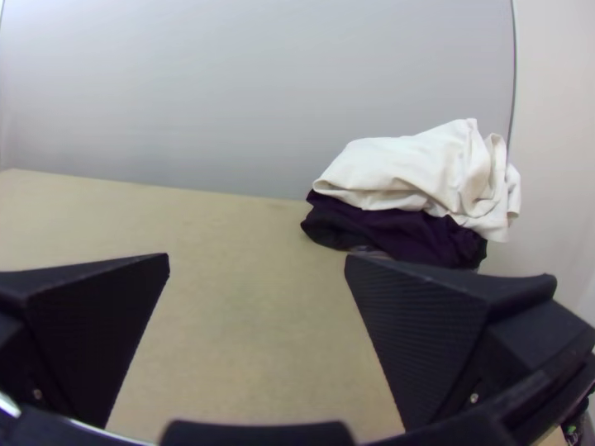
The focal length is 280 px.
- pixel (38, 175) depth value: 535 millimeters
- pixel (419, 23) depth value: 497 millimeters
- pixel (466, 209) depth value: 320 millimeters
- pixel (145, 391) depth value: 166 millimeters
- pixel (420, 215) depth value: 351 millimeters
